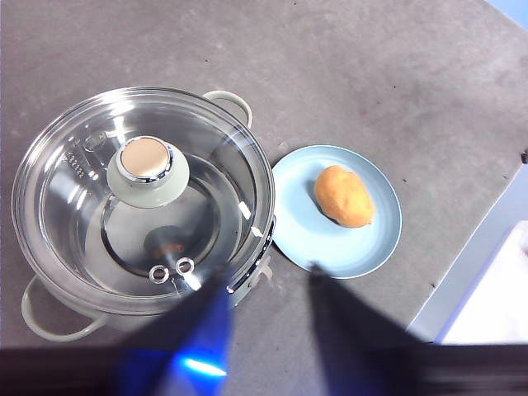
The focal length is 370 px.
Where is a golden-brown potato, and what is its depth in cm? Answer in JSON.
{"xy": [343, 195], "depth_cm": 49.9}
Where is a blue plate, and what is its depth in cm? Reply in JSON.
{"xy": [363, 247], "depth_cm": 52.5}
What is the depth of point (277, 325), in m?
0.469
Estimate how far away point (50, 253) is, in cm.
33.6
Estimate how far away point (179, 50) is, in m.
0.612
